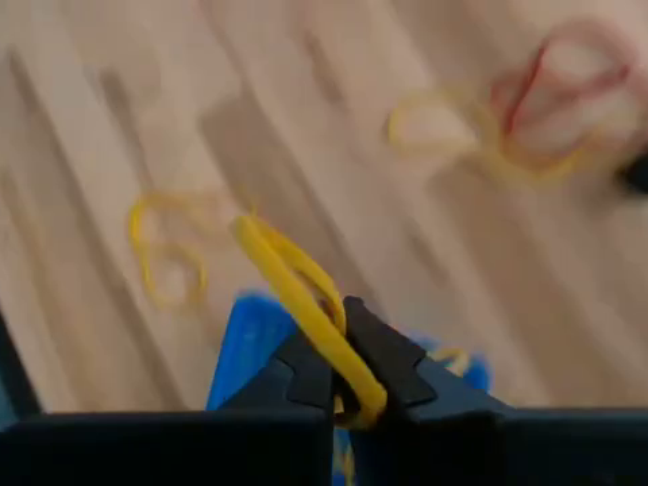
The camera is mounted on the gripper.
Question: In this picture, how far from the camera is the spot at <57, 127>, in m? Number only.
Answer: 0.283

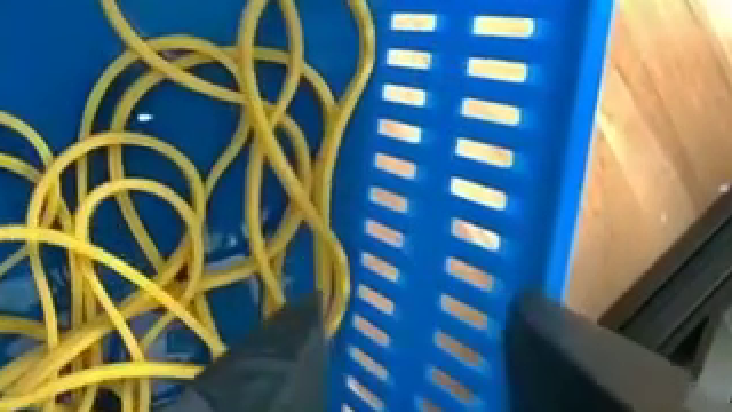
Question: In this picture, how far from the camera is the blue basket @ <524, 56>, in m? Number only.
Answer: 0.118

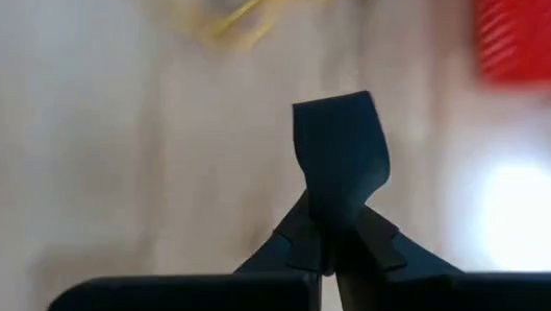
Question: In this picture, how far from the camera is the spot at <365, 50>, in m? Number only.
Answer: 0.165

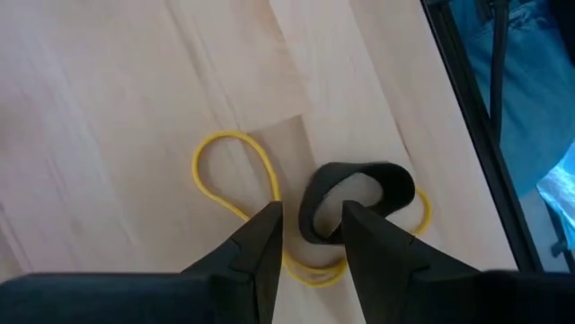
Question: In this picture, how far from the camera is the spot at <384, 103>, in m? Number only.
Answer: 0.153

